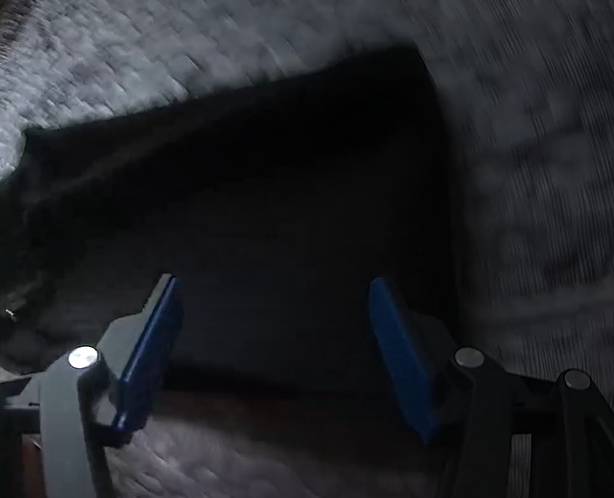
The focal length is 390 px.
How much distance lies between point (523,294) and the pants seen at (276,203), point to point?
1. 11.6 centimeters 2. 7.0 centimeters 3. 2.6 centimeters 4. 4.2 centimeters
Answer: 1. 11.6 centimeters
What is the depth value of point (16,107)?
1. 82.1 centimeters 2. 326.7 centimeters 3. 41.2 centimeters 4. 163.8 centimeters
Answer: 3. 41.2 centimeters
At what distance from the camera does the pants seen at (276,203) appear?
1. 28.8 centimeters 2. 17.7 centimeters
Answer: 2. 17.7 centimeters
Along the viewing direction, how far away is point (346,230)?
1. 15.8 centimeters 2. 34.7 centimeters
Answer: 1. 15.8 centimeters
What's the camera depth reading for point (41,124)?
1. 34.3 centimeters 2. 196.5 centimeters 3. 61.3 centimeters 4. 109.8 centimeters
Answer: 1. 34.3 centimeters
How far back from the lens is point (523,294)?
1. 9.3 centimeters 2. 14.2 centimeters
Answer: 2. 14.2 centimeters
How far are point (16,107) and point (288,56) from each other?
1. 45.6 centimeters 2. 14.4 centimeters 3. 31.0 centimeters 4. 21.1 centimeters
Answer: 1. 45.6 centimeters
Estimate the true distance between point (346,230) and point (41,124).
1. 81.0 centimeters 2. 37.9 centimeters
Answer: 2. 37.9 centimeters
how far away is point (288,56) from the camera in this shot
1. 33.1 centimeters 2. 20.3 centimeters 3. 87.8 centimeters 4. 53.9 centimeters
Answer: 2. 20.3 centimeters
